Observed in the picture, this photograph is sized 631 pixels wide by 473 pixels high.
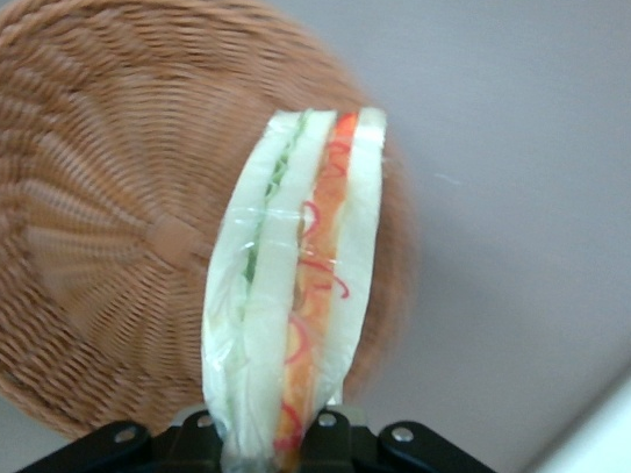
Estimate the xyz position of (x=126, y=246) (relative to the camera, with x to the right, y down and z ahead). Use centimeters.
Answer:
(-12.9, 0.7, 30.5)

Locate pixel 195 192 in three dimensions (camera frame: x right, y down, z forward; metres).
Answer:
(-0.078, -0.029, 0.295)

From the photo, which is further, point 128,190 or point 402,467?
point 128,190

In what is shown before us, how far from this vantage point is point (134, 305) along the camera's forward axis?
1.033 feet

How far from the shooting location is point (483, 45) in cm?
27.0

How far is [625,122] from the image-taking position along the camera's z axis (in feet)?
0.902

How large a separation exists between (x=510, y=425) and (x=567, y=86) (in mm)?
239

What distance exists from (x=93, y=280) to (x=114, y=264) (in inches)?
0.79

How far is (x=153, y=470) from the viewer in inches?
3.63

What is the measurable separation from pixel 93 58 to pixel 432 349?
29.0 centimetres

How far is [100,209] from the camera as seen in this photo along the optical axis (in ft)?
0.984

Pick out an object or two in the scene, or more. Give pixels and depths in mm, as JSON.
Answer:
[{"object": "basket", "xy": [101, 212], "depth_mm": 300}, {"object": "sandwich", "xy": [296, 292], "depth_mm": 124}]

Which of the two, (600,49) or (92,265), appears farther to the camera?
(92,265)

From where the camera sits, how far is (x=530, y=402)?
32.6 cm

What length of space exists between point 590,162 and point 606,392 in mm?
166

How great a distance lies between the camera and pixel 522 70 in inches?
10.70

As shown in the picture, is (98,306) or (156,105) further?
(98,306)

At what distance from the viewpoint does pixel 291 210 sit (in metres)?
0.135
